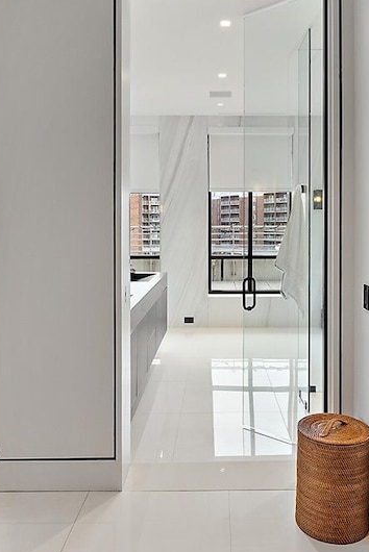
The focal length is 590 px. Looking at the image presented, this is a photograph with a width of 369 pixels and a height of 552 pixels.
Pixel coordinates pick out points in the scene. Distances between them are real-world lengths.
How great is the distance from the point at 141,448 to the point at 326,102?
7.29 ft

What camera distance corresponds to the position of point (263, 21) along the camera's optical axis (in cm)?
329

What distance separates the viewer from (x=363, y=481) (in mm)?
2484

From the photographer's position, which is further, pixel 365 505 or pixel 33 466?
pixel 33 466

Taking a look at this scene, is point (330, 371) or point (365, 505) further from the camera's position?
point (330, 371)

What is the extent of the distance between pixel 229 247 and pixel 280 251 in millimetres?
3979

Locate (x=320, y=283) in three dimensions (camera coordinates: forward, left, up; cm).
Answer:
(310, -72, -4)

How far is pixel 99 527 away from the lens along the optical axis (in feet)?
8.86

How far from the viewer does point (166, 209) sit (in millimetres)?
7420

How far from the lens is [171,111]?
6970 millimetres

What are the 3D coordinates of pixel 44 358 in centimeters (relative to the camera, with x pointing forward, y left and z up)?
(301, 69, -40)

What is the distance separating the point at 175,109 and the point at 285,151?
384 centimetres

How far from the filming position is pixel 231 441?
11.9ft

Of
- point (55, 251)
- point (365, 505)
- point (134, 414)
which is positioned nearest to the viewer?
point (365, 505)

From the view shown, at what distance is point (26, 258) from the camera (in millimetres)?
2980

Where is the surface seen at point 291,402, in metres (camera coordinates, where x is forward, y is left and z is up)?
(3.39, -0.61, -0.71)

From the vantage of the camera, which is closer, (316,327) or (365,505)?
(365,505)

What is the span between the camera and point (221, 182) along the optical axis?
7.36 metres

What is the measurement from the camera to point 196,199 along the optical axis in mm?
7397

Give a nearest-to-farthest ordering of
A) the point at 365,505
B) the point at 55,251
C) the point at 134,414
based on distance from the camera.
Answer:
the point at 365,505 → the point at 55,251 → the point at 134,414

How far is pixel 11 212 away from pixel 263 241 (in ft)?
4.99

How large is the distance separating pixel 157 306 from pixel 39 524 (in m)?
3.16

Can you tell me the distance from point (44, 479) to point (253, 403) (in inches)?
56.3
